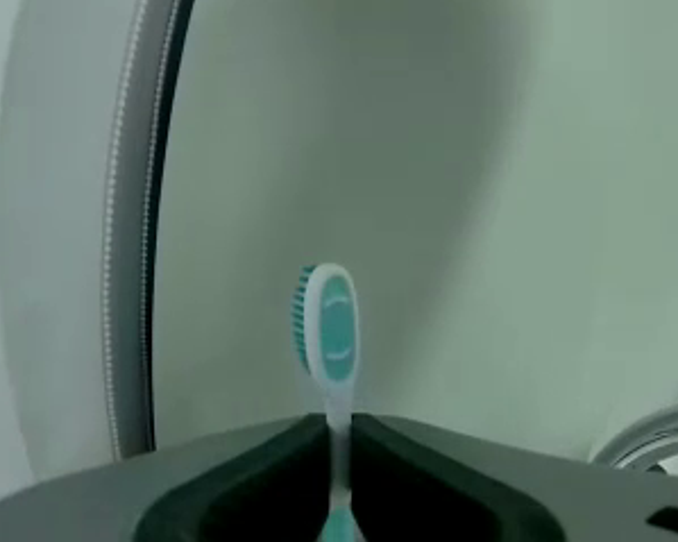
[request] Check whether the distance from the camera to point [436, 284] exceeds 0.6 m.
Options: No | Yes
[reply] No
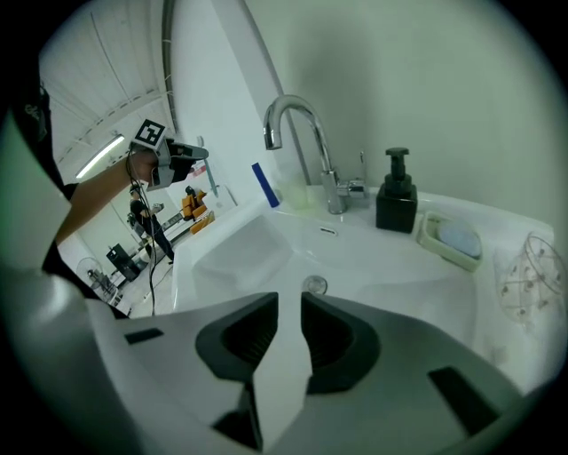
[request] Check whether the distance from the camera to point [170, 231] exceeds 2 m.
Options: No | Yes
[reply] Yes
